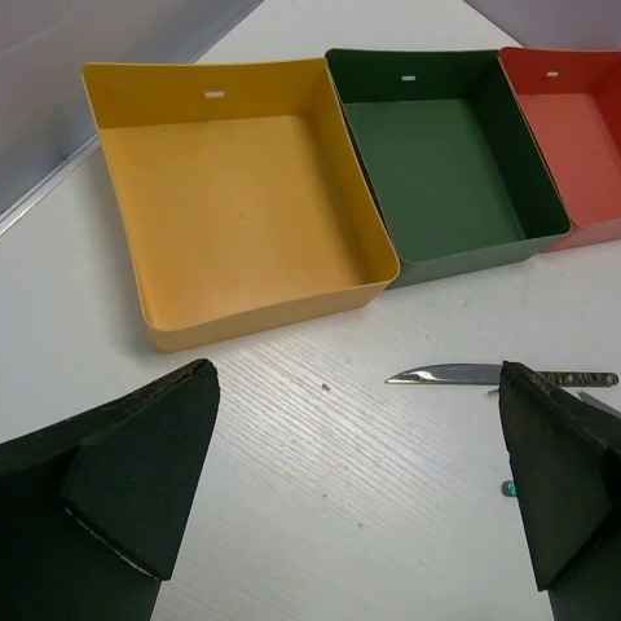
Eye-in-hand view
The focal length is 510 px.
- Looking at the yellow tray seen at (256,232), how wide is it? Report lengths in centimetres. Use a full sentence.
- The true width of the yellow tray seen at (256,232) is 18.5 centimeters.
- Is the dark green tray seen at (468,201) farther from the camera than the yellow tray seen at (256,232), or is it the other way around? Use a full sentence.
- Between the dark green tray seen at (468,201) and the yellow tray seen at (256,232), the greater distance from the camera belongs to the dark green tray.
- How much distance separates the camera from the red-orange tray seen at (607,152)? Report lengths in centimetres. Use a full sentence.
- In camera coordinates, the red-orange tray seen at (607,152) has a depth of 59.5 centimeters.
